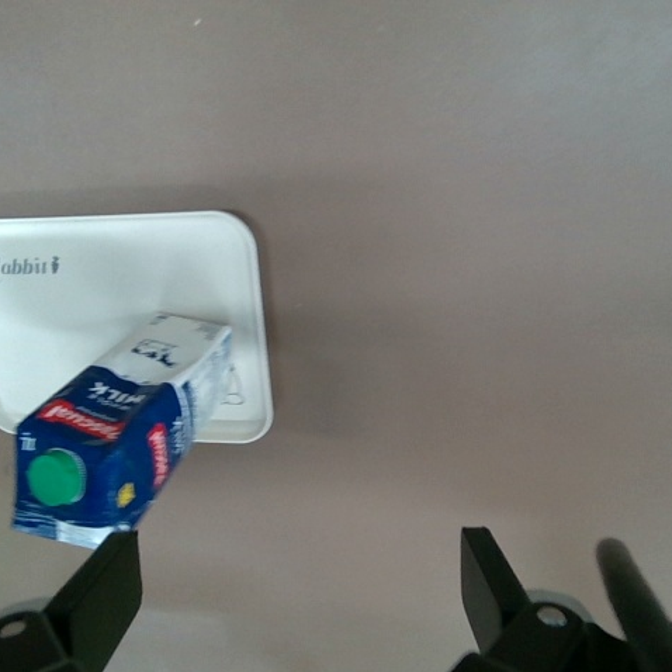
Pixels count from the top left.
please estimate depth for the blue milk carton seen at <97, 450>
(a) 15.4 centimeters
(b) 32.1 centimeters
b
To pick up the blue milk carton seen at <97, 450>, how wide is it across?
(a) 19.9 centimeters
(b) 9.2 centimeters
b
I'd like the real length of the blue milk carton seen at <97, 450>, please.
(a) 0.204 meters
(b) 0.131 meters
a
